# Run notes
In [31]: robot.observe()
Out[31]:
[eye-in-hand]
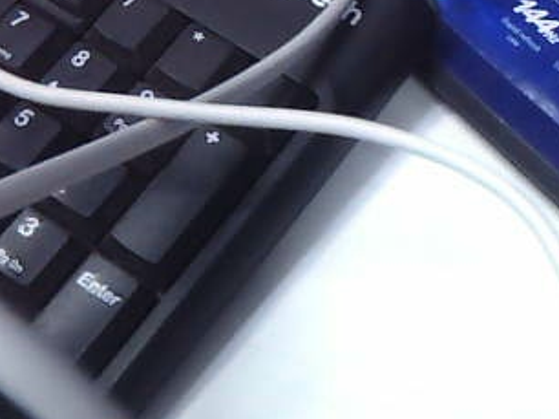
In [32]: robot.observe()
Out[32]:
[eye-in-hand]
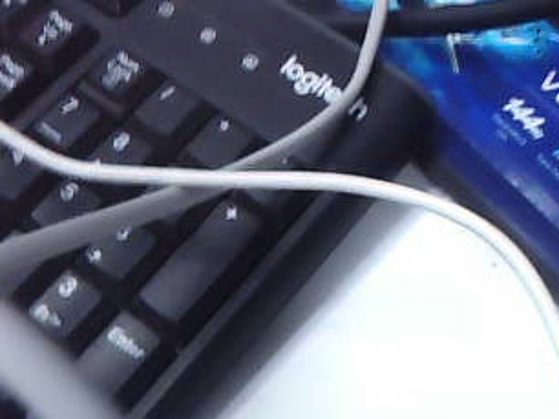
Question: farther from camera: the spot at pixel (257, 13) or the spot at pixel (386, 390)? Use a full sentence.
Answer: In terms of distance to the camera, between the spot at pixel (257, 13) and the spot at pixel (386, 390) the larger belongs to the spot at pixel (257, 13).

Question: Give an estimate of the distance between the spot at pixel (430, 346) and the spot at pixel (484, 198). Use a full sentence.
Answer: The 3D distance between the spot at pixel (430, 346) and the spot at pixel (484, 198) comes to 4.6cm.

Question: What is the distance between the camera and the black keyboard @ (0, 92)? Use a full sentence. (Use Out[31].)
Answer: Relative to the camera, the black keyboard @ (0, 92) sits at a depth of 20.3cm.

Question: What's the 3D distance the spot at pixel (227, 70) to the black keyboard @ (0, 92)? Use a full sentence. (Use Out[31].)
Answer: The direct distance between the spot at pixel (227, 70) and the black keyboard @ (0, 92) works out to 5.2cm.

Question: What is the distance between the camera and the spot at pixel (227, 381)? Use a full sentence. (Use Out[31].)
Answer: The distance between the lens and the spot at pixel (227, 381) is 19.0cm.

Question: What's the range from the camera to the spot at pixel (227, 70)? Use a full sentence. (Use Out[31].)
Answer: The spot at pixel (227, 70) sits 19.8cm from the camera.

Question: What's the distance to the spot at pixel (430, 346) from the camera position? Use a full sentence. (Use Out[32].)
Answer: The picture puts the spot at pixel (430, 346) at a depth of 21.8cm.

